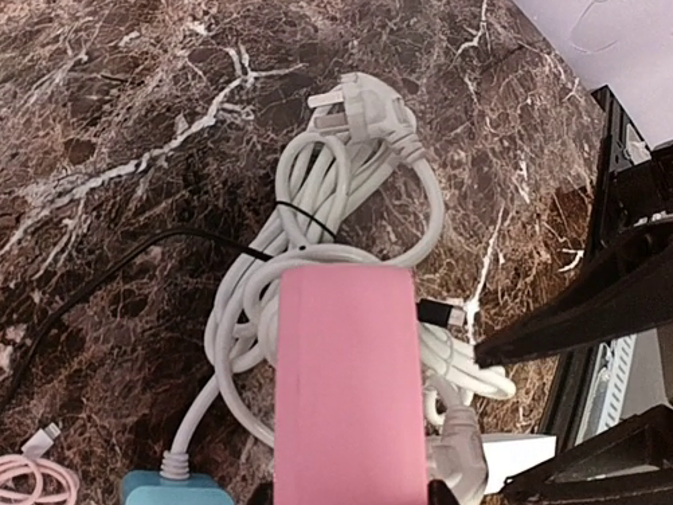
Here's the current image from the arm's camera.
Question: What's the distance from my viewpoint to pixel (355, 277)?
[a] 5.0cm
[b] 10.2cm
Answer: b

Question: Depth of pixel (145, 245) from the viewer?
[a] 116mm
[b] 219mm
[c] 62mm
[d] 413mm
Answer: b

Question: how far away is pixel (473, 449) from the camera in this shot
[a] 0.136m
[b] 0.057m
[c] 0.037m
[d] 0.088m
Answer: a

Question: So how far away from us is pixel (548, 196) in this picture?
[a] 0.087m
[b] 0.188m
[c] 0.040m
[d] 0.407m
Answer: d

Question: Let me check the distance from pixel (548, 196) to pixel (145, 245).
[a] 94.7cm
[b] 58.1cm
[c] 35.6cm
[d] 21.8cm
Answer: c

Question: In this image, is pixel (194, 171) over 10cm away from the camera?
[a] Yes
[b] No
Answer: a

